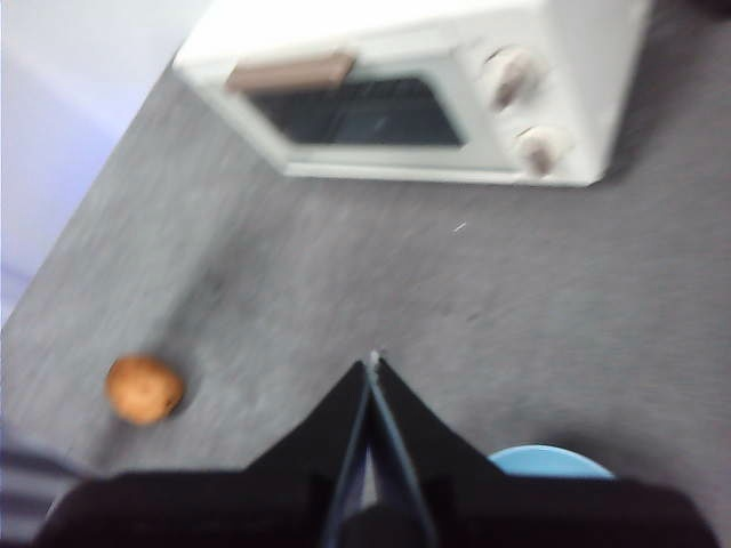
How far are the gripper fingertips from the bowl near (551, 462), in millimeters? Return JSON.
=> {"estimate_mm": 240}
